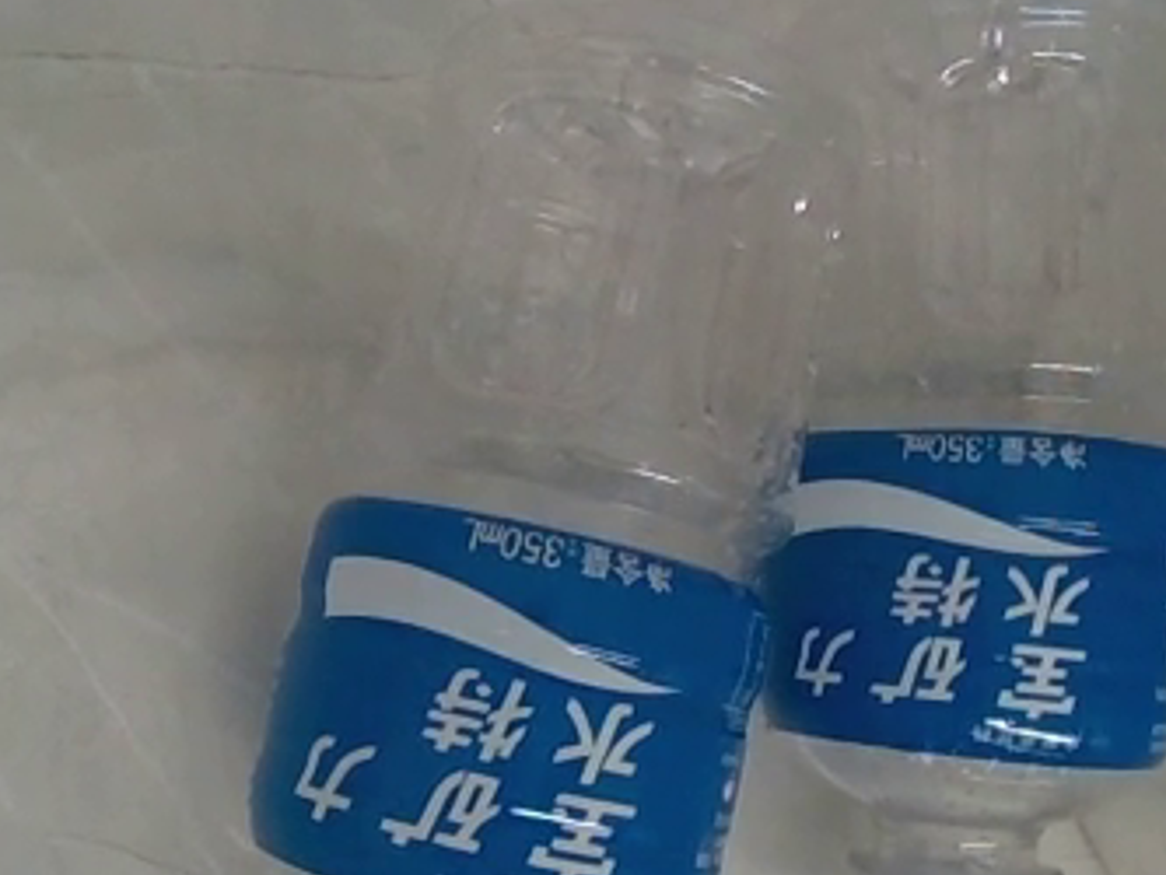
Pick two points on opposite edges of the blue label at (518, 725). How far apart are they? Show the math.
Physical span: about 5.9 cm
Endpoints: (282, 672), (736, 775)
Span in the image = sqrt((736 - 282)^2 + (775 - 672)^2) = 466 px
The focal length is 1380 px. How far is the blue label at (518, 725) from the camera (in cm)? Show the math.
Distance = focal length * physical span / span in the image = 1380 * 5.9 / 466 = 17.5 cm
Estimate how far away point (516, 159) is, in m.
0.182
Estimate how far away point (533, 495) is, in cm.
17.2
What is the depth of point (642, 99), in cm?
18.6
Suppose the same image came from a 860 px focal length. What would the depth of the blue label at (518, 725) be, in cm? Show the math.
Distance = focal length * physical span / span in the image = 860 * 5.9 / 466 = 10.9 cm
